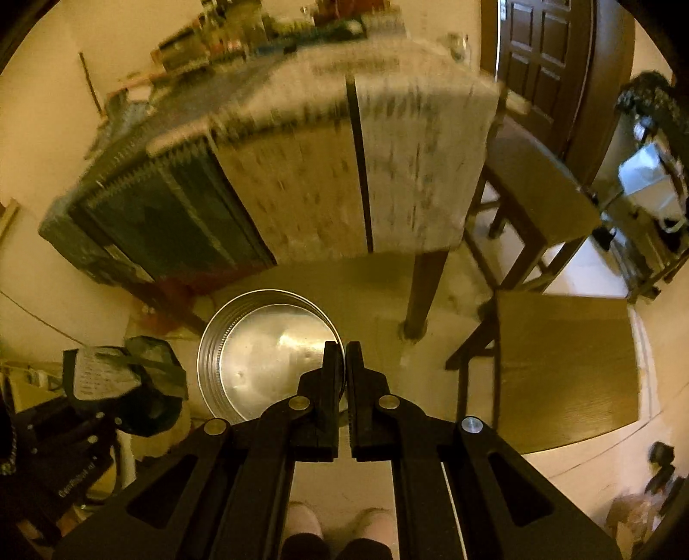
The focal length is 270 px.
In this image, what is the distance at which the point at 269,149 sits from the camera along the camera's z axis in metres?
0.211

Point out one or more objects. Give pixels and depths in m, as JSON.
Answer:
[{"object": "shiny metal bowl", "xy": [267, 353], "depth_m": 0.137}]

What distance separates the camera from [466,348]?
0.550 m

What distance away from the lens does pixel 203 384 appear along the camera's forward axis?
0.120 meters

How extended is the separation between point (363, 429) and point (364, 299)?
2.704 ft

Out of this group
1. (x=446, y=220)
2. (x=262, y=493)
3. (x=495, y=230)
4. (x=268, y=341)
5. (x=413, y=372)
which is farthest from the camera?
(x=495, y=230)

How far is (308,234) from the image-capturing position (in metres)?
0.319

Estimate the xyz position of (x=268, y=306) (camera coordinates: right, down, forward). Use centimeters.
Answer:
(-3.7, 1.2, 13.9)

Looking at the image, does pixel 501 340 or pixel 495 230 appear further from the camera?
pixel 495 230

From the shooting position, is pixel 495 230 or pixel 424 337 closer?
pixel 424 337

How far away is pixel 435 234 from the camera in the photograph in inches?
12.28

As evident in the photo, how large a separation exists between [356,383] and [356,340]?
750 millimetres

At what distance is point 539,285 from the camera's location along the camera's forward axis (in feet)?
2.128

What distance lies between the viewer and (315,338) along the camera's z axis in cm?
13.9

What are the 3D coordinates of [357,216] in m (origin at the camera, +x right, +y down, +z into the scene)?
(0.024, -0.077, 0.290)

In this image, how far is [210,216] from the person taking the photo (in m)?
0.283

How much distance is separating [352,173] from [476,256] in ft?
2.164

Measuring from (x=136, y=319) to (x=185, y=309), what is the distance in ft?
1.264
